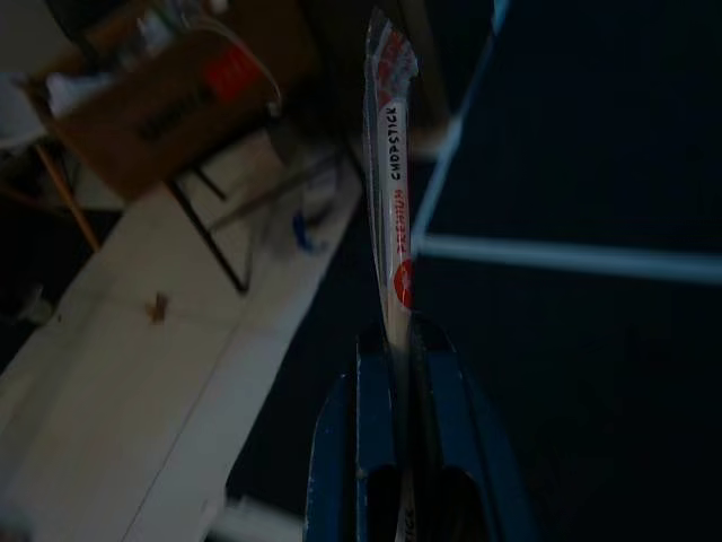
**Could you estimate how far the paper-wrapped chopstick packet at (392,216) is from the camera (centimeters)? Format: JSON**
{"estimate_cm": 10.2}

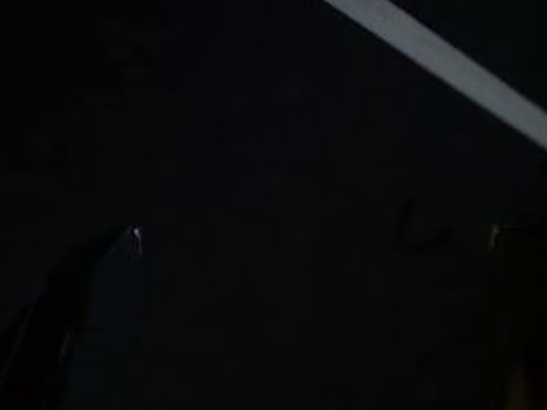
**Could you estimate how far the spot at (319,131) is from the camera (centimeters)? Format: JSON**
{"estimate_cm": 57.6}

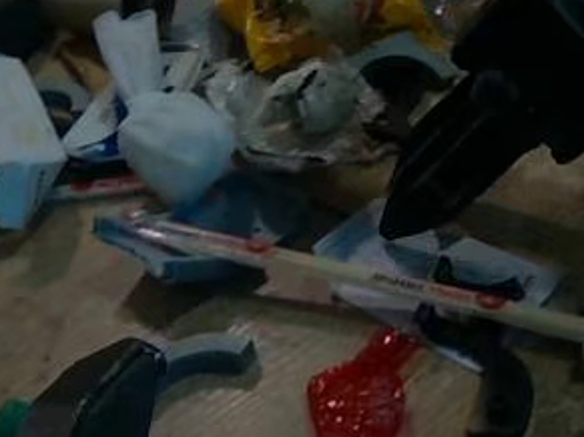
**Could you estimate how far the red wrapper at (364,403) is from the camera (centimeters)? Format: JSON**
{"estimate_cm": 26.9}

